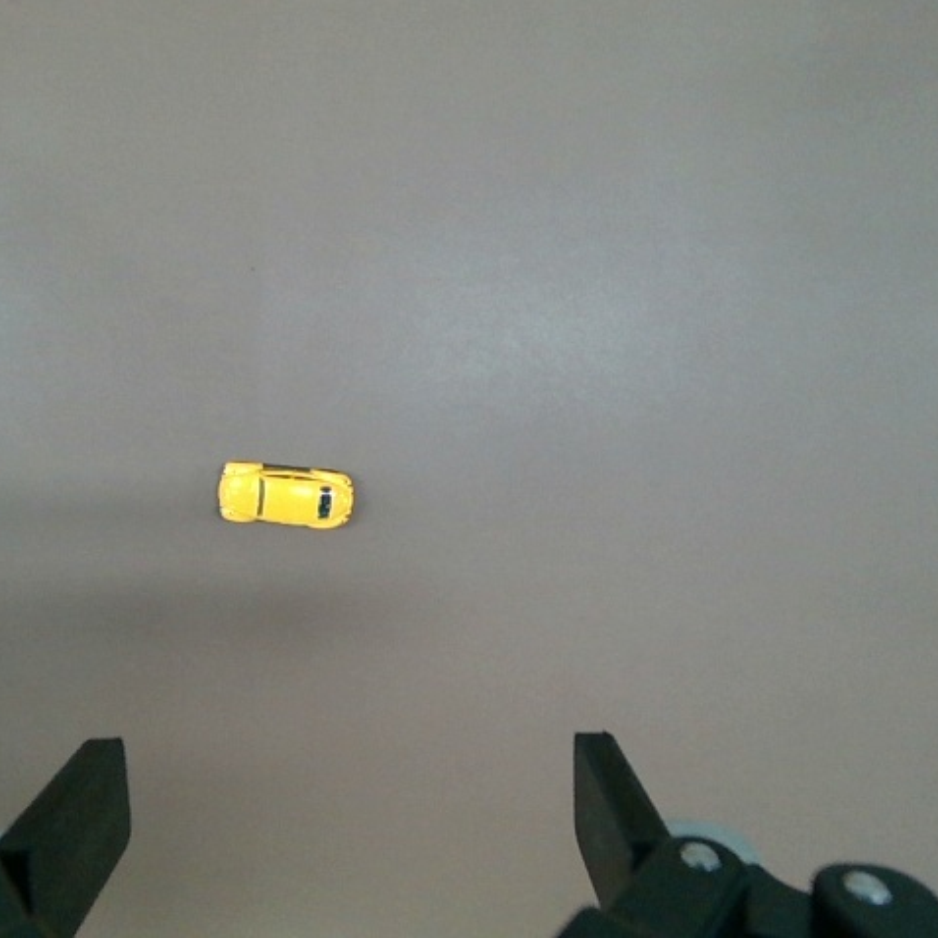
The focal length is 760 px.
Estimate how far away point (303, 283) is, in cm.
59.9
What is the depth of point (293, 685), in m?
0.633
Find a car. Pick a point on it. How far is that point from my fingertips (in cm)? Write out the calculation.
Where the fingertips would meet: at (353, 746), depth ≈ 16.4 cm
Car: at (283, 495), depth ≈ 58.4 cm
Forward = object depth − fingertip depth = 58.4 − 16.4 = 42.0 cm
Right of the fingertips ≈ -8.1 cm
Down from the fingertips ≈ -4.0 cm
Straight-line distance = √(forward² + right² + down²) = √(42.0² + (-8.1)² + (-4.0)²) = 43.0 cm
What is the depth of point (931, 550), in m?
0.616
